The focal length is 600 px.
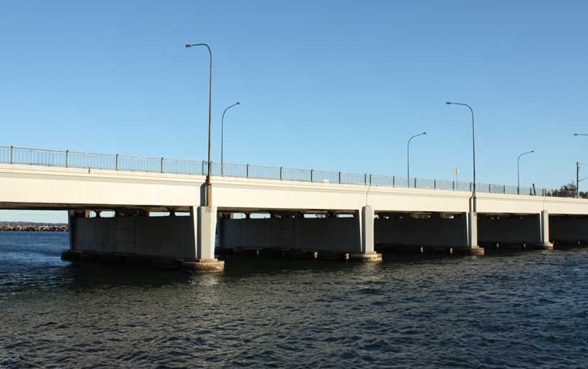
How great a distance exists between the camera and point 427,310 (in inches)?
1086

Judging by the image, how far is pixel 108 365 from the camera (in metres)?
17.3

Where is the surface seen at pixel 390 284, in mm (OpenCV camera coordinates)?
(6149, 6330, 37970)

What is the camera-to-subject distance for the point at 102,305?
28828 millimetres

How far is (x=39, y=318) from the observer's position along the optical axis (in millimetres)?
25271

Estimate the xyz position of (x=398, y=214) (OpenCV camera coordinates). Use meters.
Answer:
(13.62, 3.99, 78.34)

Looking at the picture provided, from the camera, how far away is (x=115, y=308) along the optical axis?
27.9 metres

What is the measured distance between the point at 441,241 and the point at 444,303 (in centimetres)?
4348

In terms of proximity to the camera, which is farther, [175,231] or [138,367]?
[175,231]

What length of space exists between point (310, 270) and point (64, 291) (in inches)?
779

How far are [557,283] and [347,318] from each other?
20.6m

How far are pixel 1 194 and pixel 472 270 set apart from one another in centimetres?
3527

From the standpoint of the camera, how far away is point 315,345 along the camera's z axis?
787 inches

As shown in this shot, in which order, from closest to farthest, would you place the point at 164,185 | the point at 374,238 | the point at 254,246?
the point at 164,185
the point at 254,246
the point at 374,238

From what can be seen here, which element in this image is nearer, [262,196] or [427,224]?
[262,196]

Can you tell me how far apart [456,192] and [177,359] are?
5504 centimetres

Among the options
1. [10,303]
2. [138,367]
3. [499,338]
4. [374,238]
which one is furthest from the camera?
[374,238]

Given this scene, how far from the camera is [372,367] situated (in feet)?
56.7

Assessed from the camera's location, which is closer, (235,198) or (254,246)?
(235,198)

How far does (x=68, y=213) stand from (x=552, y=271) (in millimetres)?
45818

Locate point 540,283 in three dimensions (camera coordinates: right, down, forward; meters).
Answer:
(16.17, 6.51, 39.27)

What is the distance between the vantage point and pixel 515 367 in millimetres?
17198

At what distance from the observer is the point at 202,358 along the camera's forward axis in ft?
59.9
